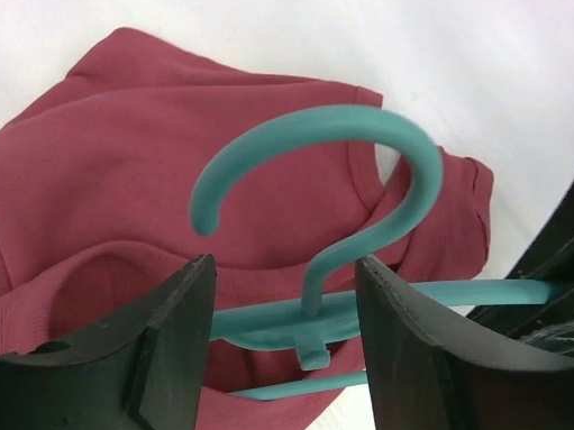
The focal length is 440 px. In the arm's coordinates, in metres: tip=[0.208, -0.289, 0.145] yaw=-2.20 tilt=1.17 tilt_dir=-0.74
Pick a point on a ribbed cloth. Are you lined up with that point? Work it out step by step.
Ribbed cloth: pixel (56, 222)
Going straight down, the gripper lands at: (239, 293)
Error right in the picture ≈ -0.093 m
Error up in the picture ≈ 0.030 m
Picture right, in the arm's axes = (cos(yaw), sin(yaw)) = (cos(-2.20), sin(-2.20)) = (-0.589, -0.808)
Picture up, in the arm's axes = (-sin(yaw), cos(yaw)) = (0.808, -0.589)
Move = error right · picture right + error up · picture up = -0.093 · (-0.589, -0.808) + 0.030 · (0.808, -0.589) = (0.079, 0.057) m
New position = tip + move = (0.208, -0.289) + (0.079, 0.057) = (0.287, -0.232) m
Distance to move = √(0.079² + 0.057²) = 0.097 m
Lined up (within 0.02 m)? 0.097 ≥ 0.02, so no
